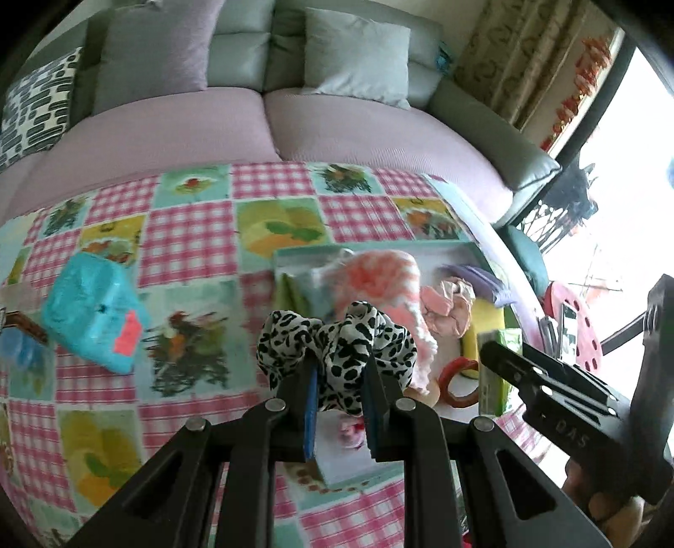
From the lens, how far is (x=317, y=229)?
0.328 metres

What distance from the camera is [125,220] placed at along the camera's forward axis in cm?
25.7

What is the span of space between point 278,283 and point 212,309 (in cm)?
8.1

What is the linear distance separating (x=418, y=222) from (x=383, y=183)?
3.95 inches

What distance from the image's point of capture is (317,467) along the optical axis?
18.3 centimetres

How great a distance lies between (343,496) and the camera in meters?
0.176

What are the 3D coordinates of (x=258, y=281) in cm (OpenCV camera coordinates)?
(-8.3, -0.9, 26.9)

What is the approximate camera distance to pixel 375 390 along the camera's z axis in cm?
8.5

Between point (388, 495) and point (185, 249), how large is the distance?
338 mm

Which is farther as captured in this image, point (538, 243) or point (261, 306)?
point (538, 243)

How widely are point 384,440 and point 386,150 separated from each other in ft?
1.925

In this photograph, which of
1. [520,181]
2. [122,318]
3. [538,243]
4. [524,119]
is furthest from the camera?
[538,243]

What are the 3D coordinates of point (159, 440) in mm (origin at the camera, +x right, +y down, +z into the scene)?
(-155, 132, 159)

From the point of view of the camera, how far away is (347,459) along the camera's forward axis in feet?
0.640

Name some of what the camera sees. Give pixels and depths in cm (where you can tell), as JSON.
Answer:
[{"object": "turquoise gift box", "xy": [95, 316]}, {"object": "open box", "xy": [379, 247]}, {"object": "black-and-white leopard scrunchie", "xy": [337, 346], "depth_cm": 10.4}, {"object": "red ring", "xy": [459, 380]}, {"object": "purple sofa", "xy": [270, 127]}, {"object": "pack", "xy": [489, 390], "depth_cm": 14.8}]

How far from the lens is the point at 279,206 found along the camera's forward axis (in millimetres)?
334

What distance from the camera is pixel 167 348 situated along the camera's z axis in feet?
0.672

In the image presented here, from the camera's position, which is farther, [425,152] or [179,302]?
[425,152]
